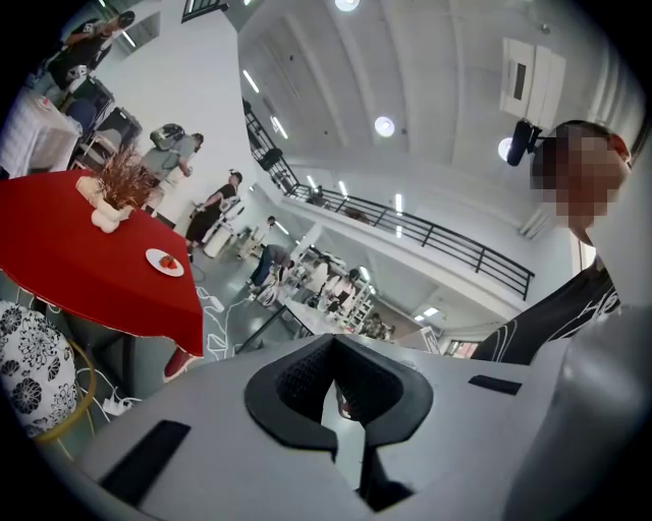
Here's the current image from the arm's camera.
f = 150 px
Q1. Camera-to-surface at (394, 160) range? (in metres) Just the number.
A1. 4.26

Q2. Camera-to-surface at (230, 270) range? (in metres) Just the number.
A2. 3.12

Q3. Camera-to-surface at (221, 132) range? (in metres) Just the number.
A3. 2.08

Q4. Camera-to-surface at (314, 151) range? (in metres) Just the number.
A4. 5.42

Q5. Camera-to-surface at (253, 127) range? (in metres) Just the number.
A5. 3.63

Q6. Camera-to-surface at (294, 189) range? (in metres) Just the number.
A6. 5.83

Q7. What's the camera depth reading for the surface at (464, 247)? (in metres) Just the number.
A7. 2.74

